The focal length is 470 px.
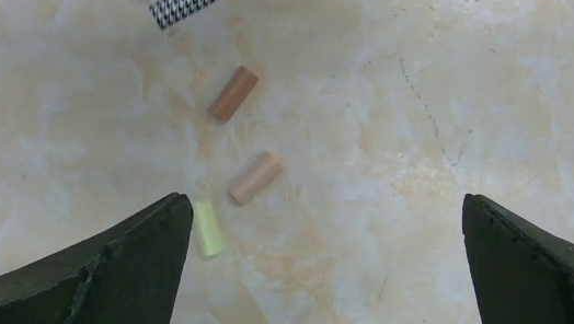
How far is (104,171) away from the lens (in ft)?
0.895

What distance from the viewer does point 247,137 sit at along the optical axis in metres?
0.269

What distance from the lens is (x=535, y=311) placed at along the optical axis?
0.096 meters

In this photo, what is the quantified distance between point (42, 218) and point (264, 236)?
124 mm

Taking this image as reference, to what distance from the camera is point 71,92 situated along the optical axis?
273 millimetres

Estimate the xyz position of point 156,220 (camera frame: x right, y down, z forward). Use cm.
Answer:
(-3.3, 1.5, 12.3)

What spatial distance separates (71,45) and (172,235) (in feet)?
0.606

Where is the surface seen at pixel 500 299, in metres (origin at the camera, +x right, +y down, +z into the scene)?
(0.053, 0.034, 0.115)

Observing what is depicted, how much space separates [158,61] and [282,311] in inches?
6.17

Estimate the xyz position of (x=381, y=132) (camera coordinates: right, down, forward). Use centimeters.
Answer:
(5.4, -1.7, 26.5)

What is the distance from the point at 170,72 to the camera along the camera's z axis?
270 mm

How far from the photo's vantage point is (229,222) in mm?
270

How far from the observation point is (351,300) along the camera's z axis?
267 millimetres

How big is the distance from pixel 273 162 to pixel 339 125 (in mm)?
42

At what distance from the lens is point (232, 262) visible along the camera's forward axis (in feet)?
0.886

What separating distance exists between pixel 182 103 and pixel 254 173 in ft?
0.187

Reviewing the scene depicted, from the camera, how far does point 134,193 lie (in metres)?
0.272

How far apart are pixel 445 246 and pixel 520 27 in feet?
0.439
